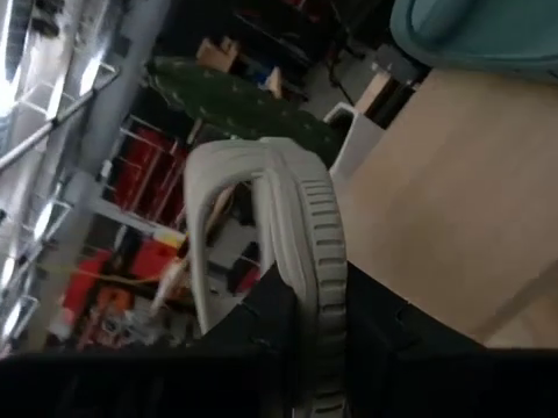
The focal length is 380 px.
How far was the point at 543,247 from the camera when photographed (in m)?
0.163

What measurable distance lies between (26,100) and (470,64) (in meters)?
5.701

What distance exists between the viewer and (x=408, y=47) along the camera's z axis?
0.287 m

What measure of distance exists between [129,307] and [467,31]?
11.014 ft

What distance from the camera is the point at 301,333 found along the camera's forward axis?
0.268ft

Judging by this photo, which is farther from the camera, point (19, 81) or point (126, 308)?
point (19, 81)

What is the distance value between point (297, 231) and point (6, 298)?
591.0cm

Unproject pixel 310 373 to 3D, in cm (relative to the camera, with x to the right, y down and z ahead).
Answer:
(0.7, 3.7, 8.3)

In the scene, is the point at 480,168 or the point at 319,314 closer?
the point at 319,314

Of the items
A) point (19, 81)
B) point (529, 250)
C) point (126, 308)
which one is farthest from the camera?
point (19, 81)

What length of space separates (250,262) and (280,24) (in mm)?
2995

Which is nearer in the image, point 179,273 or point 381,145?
point 381,145

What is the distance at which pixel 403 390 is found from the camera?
5.6 cm

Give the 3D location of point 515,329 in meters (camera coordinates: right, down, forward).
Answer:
(0.196, 0.100, 0.306)

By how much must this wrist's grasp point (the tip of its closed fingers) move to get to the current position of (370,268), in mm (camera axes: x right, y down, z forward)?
(55, 23, 160)

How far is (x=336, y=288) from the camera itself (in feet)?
0.277

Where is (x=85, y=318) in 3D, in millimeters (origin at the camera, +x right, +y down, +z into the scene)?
(-1640, 933, 3173)

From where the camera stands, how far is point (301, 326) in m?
0.082

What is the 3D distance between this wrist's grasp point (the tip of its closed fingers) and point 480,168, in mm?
156

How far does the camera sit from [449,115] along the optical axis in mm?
264

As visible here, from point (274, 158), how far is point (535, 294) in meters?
0.138

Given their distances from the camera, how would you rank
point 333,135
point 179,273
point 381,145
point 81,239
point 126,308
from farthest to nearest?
1. point 81,239
2. point 126,308
3. point 179,273
4. point 333,135
5. point 381,145

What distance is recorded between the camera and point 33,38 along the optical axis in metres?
4.605

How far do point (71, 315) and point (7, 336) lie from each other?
2.406 metres

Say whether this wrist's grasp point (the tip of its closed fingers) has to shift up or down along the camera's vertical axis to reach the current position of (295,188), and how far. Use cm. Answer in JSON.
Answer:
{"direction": "up", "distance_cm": 2.5}

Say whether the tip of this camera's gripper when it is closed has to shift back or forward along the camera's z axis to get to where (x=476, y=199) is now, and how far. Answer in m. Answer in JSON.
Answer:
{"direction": "forward", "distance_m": 0.100}

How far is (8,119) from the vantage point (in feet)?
14.688
